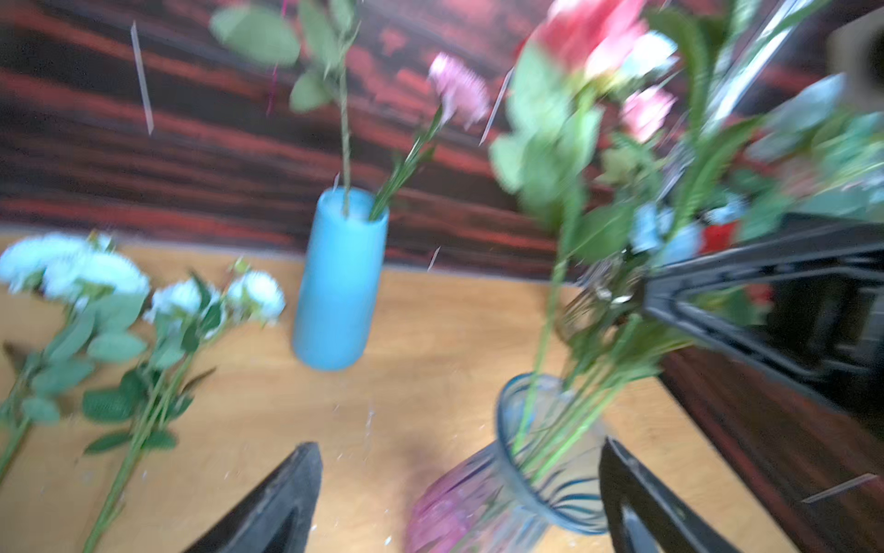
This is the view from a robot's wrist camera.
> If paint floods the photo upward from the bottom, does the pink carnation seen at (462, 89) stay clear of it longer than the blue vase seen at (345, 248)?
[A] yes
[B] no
[A] yes
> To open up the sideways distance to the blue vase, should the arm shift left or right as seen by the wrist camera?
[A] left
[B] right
[B] right
